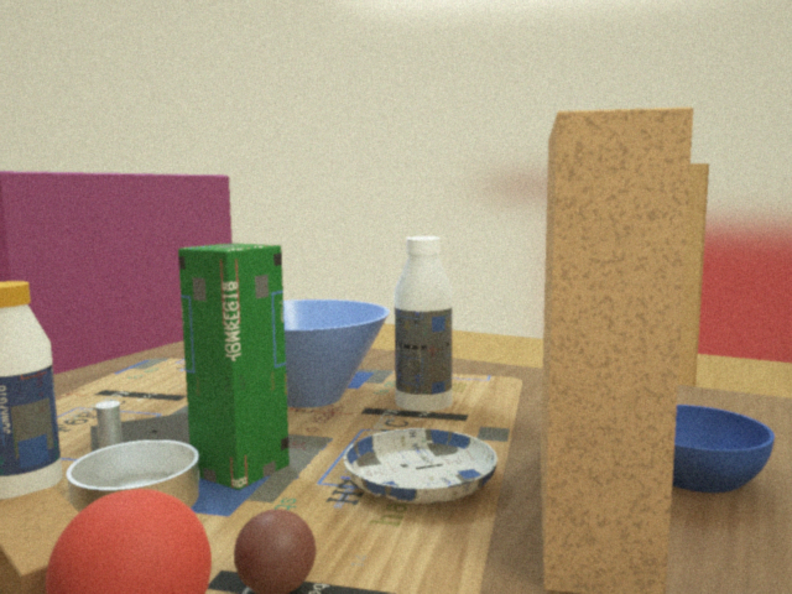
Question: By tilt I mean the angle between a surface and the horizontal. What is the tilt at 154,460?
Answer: 87°

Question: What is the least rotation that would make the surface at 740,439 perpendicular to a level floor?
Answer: 21°

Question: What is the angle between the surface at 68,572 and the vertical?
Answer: 27°

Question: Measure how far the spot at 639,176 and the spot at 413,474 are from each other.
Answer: 25.6 centimeters

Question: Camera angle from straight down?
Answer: 81°

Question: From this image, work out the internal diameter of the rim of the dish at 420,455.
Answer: 10.0 centimeters

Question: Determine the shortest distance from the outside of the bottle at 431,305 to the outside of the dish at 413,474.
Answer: 9.2 centimeters

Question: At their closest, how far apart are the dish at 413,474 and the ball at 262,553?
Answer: 7.6 centimeters

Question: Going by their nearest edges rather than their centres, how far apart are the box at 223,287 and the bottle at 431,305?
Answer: 15.0 centimeters

